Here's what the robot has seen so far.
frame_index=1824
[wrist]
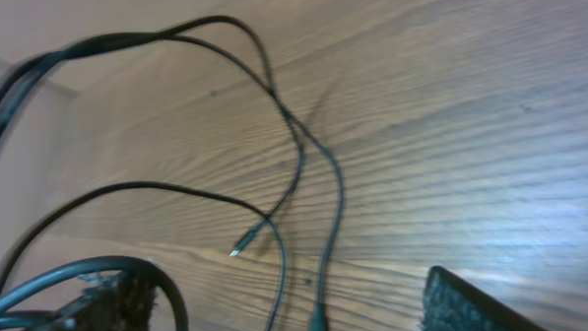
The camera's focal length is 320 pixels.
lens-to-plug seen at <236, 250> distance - 33 cm
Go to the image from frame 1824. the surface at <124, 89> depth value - 67 cm
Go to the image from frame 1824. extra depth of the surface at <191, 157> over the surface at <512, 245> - 24 cm
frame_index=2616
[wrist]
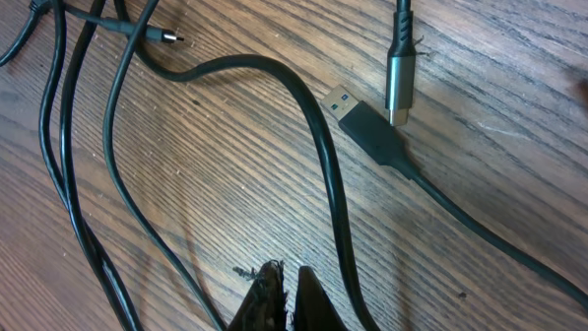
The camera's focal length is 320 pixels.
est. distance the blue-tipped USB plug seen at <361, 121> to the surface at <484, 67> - 5 cm
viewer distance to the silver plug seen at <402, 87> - 12 cm
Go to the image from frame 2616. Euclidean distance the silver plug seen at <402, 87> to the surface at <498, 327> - 11 cm
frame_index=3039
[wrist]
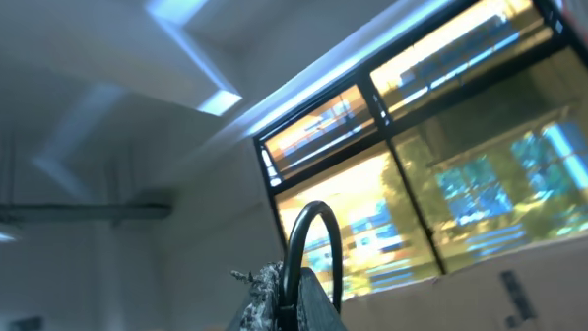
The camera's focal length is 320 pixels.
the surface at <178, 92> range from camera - 262 cm
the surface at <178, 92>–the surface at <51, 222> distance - 234 cm
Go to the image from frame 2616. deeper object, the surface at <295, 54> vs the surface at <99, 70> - The surface at <99, 70>
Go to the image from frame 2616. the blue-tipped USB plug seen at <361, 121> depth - 13 cm
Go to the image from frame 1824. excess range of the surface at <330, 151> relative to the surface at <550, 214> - 11 cm
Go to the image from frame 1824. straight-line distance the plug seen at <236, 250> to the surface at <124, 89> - 51 cm
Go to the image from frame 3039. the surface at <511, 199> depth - 228 cm
